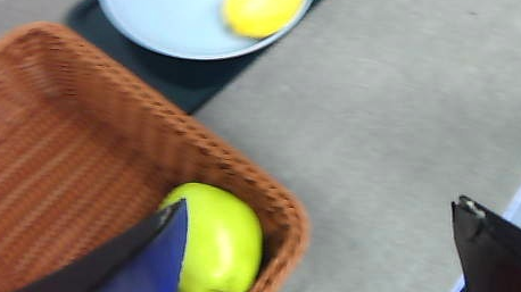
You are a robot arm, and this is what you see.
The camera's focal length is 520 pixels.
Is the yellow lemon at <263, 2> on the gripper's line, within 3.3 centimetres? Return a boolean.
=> False
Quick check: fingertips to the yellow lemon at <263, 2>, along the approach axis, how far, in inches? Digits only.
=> 14.4
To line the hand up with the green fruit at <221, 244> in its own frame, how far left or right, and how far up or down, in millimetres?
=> 64 left and 121 down
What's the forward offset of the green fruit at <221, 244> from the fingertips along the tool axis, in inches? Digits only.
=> 6.6
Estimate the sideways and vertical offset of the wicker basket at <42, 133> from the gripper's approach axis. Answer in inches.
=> 9.3 left and 3.9 down
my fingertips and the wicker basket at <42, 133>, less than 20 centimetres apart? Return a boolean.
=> False
